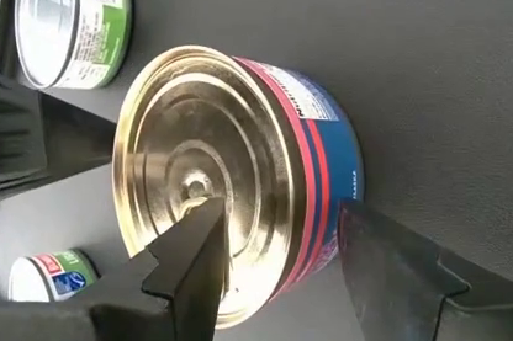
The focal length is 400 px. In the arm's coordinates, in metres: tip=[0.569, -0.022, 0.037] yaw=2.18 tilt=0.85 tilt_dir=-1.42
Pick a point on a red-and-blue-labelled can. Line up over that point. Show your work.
Red-and-blue-labelled can: pixel (205, 152)
Going straight down, the gripper lands at: (288, 212)
Offset right in the image ≈ -0.022 m
Offset up in the image ≈ 0.017 m
Image right, in the arm's axes = (cos(yaw), sin(yaw)) = (cos(2.18), sin(2.18)) = (-0.572, 0.820)
Image up, in the arm's axes = (-sin(yaw), cos(yaw)) = (-0.820, -0.572)
Move = offset right × image right + offset up × image up = -0.022 × (-0.572, 0.820) + 0.017 × (-0.820, -0.572) = (-0.001, -0.028) m
New position = tip + move = (0.569, -0.022) + (-0.001, -0.028) = (0.568, -0.050) m
Distance to move = √((-0.001)² + (-0.028)²) = 0.028 m
Lined up to begin with (within 0.02 m)? 0.028 ≥ 0.02, so no
